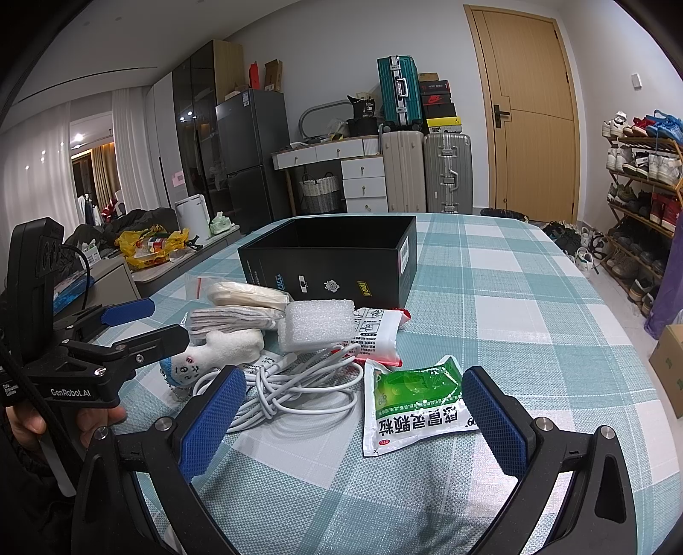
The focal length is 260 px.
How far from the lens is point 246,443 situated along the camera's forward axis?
14.4 centimetres

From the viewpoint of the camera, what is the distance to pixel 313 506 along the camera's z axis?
10.7 cm

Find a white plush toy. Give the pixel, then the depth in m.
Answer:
(222, 346), 0.181 m

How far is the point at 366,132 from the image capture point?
1.752m

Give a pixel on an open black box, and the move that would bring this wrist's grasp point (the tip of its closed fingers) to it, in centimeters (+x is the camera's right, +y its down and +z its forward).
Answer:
[337, 260], offset (-1.6, -6.8, 10.3)

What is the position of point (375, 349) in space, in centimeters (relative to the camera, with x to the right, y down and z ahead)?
(1.5, 3.9, 19.1)

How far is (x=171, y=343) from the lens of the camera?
13.5 cm

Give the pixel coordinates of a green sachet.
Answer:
(416, 401)

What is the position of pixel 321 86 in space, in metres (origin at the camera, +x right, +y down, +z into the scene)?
(-0.316, -2.001, 1.898)

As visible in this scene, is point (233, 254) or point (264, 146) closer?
point (233, 254)

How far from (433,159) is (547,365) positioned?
1837 mm

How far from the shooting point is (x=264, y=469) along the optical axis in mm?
128

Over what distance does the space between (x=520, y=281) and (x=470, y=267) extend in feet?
0.240

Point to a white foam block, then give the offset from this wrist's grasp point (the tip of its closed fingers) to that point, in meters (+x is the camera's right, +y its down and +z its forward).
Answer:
[318, 318], offset (-0.021, -0.024, 0.014)

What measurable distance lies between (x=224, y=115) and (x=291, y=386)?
2753 mm

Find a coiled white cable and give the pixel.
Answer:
[295, 389]

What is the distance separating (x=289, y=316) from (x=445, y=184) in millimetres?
1869

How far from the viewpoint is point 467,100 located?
162.9 centimetres

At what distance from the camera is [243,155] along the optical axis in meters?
2.059

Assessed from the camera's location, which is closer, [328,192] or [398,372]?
[398,372]

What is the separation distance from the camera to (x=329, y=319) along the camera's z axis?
0.145m

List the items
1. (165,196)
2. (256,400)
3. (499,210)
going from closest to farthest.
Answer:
1. (256,400)
2. (499,210)
3. (165,196)
